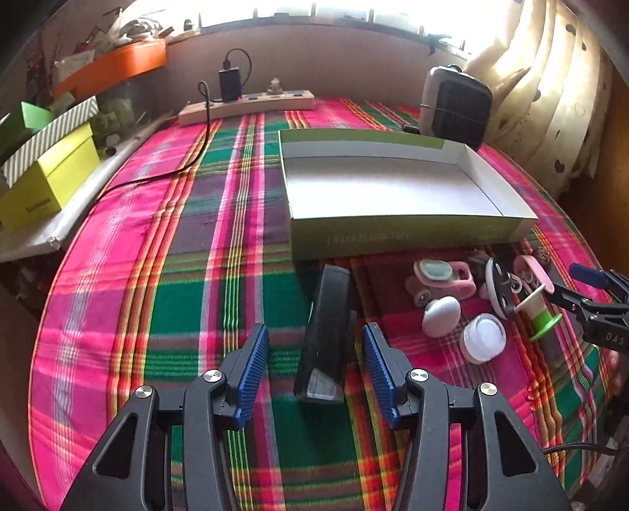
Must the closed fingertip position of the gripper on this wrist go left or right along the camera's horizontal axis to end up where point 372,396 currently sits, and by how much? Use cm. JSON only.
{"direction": "right", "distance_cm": 2.9}

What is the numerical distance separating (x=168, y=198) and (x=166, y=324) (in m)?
0.137

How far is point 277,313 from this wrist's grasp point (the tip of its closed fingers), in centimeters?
2.3

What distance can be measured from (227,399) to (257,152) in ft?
0.847

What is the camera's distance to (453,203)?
0.211 meters

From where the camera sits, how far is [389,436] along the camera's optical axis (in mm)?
94

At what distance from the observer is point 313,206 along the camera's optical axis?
0.190 metres

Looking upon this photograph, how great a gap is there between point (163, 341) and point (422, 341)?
152 millimetres

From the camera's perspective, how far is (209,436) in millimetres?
48

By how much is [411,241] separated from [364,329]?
0.251ft

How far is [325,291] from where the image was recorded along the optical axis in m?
0.115

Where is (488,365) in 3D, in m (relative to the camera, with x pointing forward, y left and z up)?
(0.115, -0.110, -0.062)

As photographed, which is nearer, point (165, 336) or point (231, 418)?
point (231, 418)

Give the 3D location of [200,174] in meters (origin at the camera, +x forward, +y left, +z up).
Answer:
(0.225, 0.122, 0.099)

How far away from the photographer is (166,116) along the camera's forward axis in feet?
1.374

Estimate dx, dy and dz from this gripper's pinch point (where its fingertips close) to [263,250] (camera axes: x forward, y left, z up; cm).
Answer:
(3.2, 3.4, 4.6)

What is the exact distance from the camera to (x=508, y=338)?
12.5 cm

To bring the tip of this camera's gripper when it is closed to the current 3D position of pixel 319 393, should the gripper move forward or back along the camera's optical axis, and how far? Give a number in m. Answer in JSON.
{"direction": "back", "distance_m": 0.044}

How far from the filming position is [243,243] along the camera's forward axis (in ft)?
0.545

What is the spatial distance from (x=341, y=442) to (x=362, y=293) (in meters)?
0.088

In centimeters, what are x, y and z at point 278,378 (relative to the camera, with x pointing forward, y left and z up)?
(11.3, 1.8, -5.6)

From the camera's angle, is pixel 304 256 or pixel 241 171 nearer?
pixel 304 256

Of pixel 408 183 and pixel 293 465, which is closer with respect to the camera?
pixel 293 465

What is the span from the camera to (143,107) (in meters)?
0.358

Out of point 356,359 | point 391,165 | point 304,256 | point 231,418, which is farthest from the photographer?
point 391,165

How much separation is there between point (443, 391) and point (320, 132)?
241 millimetres

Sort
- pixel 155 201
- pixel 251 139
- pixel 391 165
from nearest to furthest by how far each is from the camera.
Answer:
pixel 155 201
pixel 391 165
pixel 251 139
